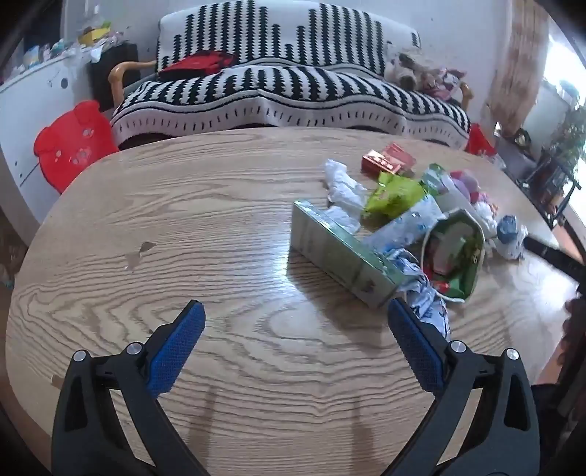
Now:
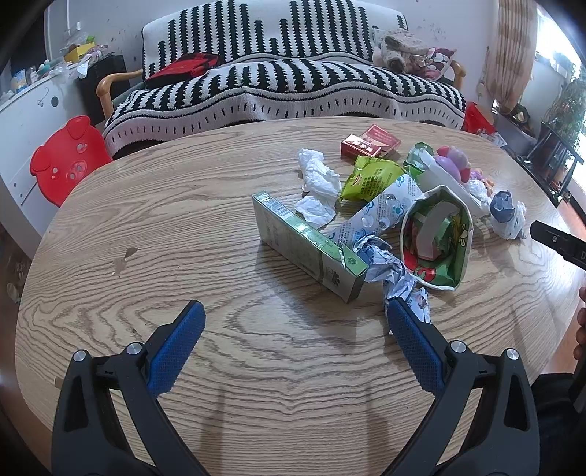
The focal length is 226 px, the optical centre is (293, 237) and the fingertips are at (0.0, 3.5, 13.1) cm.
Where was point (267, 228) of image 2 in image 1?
[302, 234]
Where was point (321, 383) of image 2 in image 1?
[351, 386]
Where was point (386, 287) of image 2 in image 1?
[410, 297]
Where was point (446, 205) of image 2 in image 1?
[463, 225]
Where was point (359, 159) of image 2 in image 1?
[382, 175]
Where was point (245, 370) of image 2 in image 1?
[278, 375]
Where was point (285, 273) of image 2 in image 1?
[315, 280]
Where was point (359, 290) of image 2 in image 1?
[387, 299]
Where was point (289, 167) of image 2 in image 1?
[313, 176]
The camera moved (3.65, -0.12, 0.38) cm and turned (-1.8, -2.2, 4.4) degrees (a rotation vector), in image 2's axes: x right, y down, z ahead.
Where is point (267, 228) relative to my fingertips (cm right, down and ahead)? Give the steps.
In image 1: (302, 234)
Lens distortion: small
Corrected for the turn = (302, 234) rotated by (1.8, 2.2, -4.4) degrees = (310, 226)
Parallax in x = 310 − 267 = 43 px
Pixels from centre = 310 − 293 = 17 px
Depth = (focal length × move right − pixels from centre × move ahead) / parallax = (226 × 3.65 − 17 × 0.38) / 43 = (824.9 − 6.46) / 43 = 818.44 / 43 = 19.0 cm
Right of the camera = (x − centre x) × depth / focal length = (267 − 293) × 19.0 / 226 = -2.2 cm
Down from the camera = (y − centre y) × depth / focal length = (228 − 237) × 19.0 / 226 = -0.8 cm
Offset = (right, down, depth) − fingertips = (-2.2, -0.8, 19.0) − (0.0, 3.5, 13.1) = (-2.2, -4.3, 5.9) cm
Between the fingers? no
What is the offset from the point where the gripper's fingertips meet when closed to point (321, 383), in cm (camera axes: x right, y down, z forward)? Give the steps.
In image 1: (351, 386)
Lens distortion: too large to triangulate
Depth ≈ 13.6 cm
Right of the camera ≈ 2.0 cm
Down from the camera ≈ 10.5 cm
Offset = (right, down, depth) − fingertips = (2.0, 10.5, 13.6) − (0.0, 3.5, 13.1) = (2.0, 7.0, 0.5) cm
Between the fingers? no
